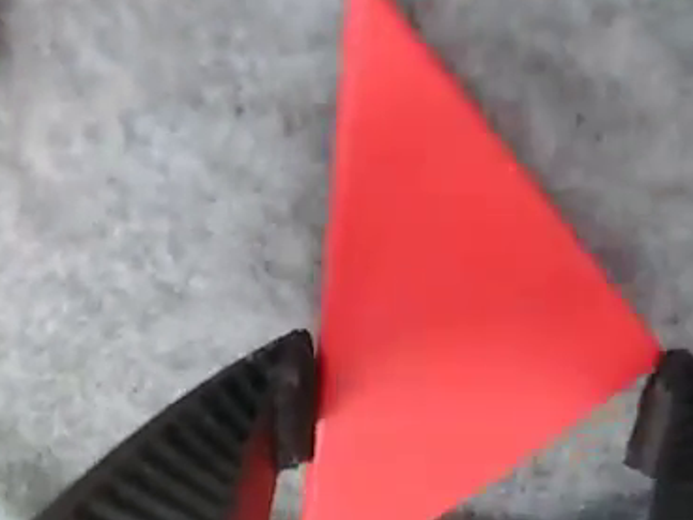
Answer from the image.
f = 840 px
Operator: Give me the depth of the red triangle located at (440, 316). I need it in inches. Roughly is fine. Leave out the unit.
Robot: 4
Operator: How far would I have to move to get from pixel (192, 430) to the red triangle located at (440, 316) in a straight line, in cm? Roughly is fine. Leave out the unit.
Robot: 4
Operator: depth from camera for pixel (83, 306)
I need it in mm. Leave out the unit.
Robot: 130
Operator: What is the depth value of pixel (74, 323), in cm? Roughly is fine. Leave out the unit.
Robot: 13
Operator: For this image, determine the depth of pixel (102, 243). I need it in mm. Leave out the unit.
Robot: 125
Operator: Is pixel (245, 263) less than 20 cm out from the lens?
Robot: yes
